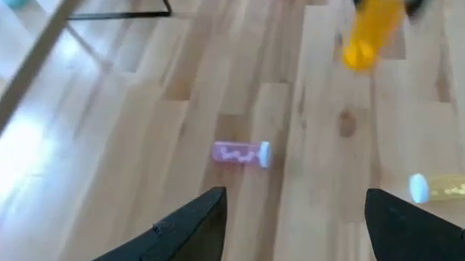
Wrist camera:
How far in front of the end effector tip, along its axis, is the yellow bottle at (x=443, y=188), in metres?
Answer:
The yellow bottle at (x=443, y=188): 0.183 m.
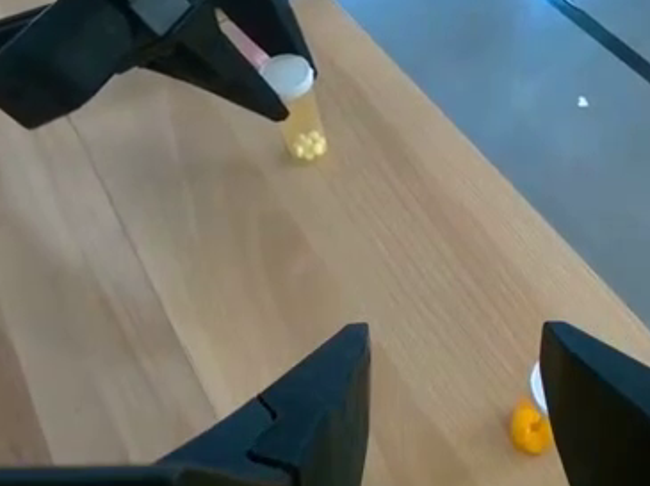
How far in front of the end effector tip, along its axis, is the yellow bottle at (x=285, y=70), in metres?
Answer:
The yellow bottle at (x=285, y=70): 0.208 m.
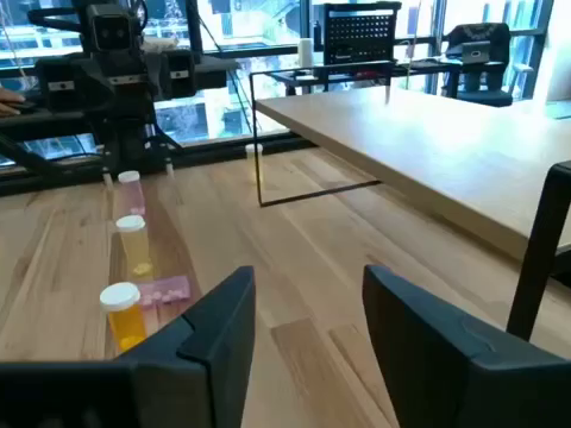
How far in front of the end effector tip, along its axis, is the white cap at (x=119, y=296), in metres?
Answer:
The white cap at (x=119, y=296): 0.139 m.
